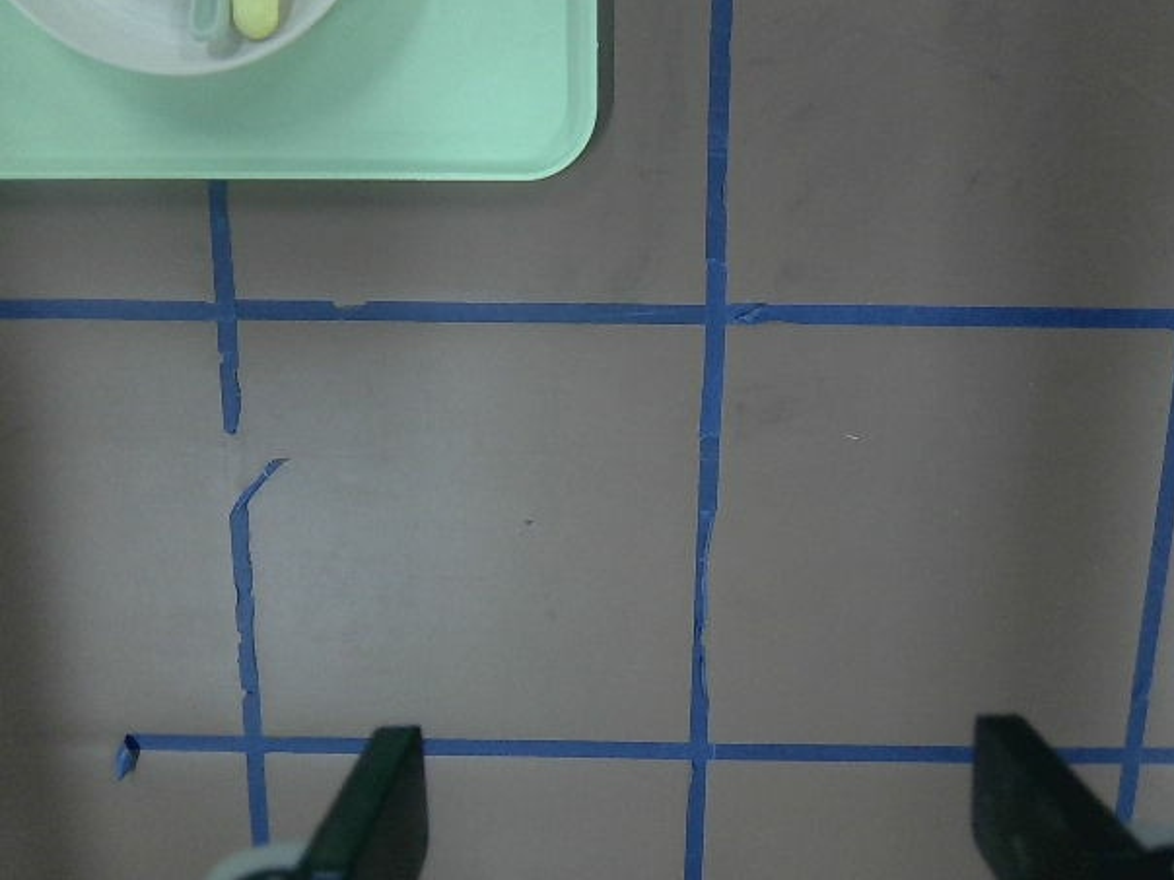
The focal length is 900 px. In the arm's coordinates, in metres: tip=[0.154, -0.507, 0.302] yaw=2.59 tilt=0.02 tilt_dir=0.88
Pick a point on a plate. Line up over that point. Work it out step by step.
Plate: at (113, 4)
Where the gripper would land: (656, 458)
Offset right in the picture ≈ -0.248 m
Offset up in the picture ≈ 0.224 m
Picture right, in the arm's axes = (cos(yaw), sin(yaw)) = (cos(2.59), sin(2.59)) = (-0.852, 0.524)
Picture up, in the arm's axes = (-sin(yaw), cos(yaw)) = (-0.524, -0.852)
Move = offset right · picture right + offset up · picture up = -0.248 · (-0.852, 0.524) + 0.224 · (-0.524, -0.852) = (0.094, -0.321) m
New position = tip + move = (0.154, -0.507) + (0.094, -0.321) = (0.248, -0.828) m
Distance to move = √(0.094² + (-0.321)²) = 0.334 m
Lined up before moving (within 0.02 m)? 0.334 ≥ 0.02, so no
